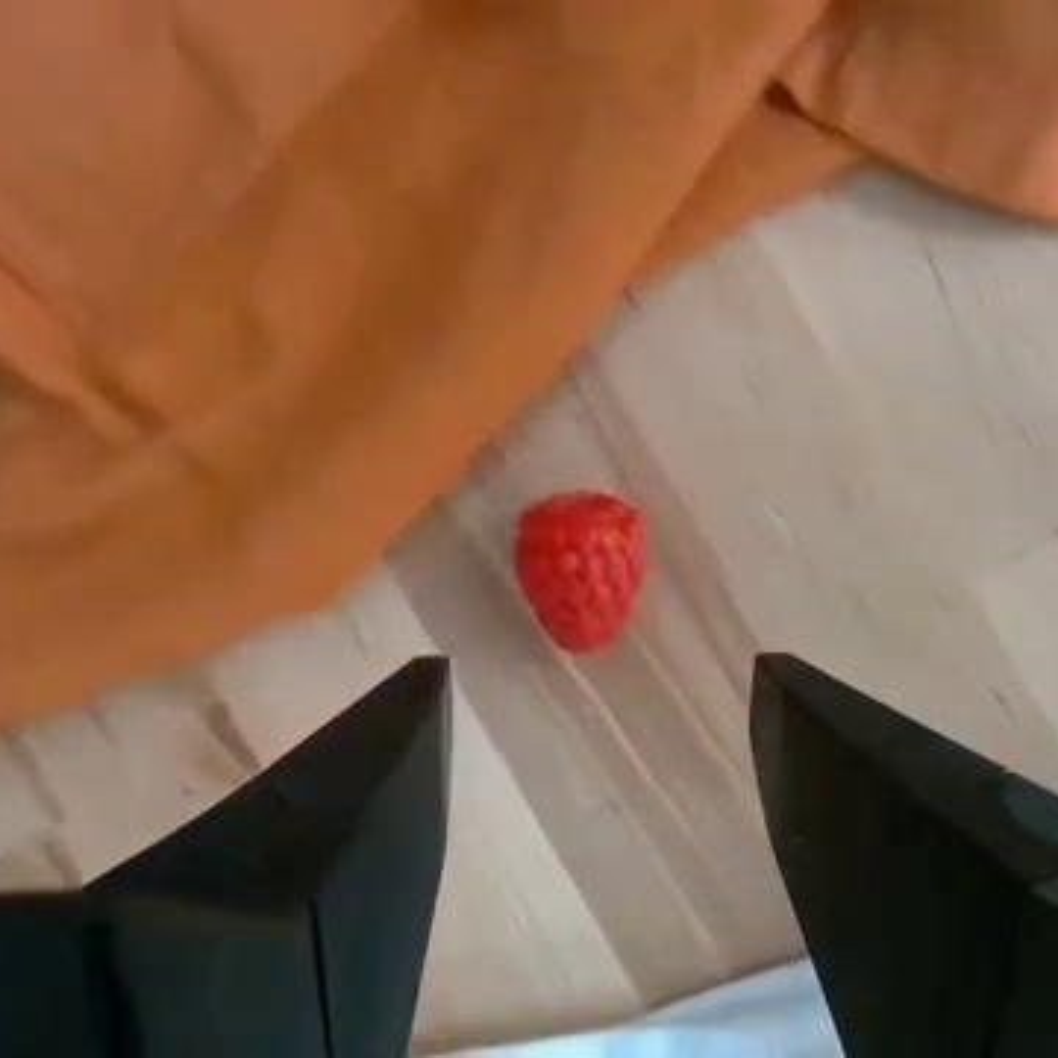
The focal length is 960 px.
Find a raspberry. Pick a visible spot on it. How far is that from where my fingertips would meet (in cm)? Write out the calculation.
Where the fingertips would meet: pixel (618, 693), depth ≈ 10.9 cm
Raspberry: pixel (577, 565), depth ≈ 15.7 cm
Ahead = object depth - fingertip depth = 15.7 - 10.9 = 4.8 cm
Right of the fingertips ≈ -0.2 cm
Down from the fingertips ≈ -1.3 cm
Straight-line distance = sqrt(ahead^2 + right^2 + down^2) = sqrt(4.8^2 + (-0.2)^2 + (-1.3)^2) = 5.0 cm
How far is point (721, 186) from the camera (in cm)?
16.1
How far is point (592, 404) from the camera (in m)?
0.174
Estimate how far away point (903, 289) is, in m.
0.163
